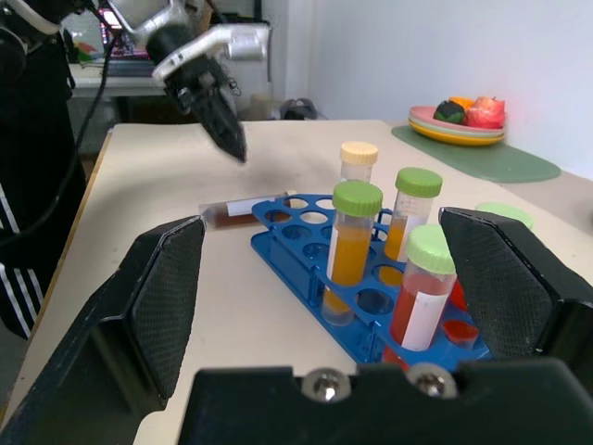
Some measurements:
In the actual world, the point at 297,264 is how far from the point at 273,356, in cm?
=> 8 cm.
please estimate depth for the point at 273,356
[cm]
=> 27 cm.
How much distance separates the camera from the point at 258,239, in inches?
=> 15 in.
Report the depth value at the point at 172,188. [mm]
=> 493 mm.
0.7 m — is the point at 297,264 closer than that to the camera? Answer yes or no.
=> Yes.
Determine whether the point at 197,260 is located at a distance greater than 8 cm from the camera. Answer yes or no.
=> Yes.
